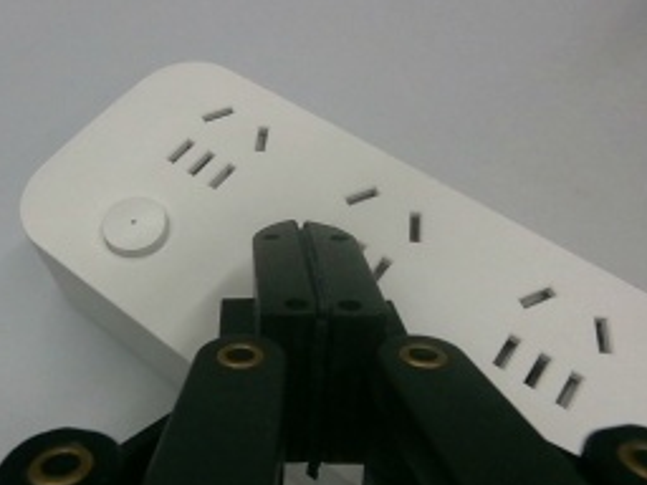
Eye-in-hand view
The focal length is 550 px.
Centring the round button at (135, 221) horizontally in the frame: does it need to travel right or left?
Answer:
Right.
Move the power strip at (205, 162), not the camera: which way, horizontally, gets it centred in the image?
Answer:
Right.
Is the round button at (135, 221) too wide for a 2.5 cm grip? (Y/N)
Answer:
N.
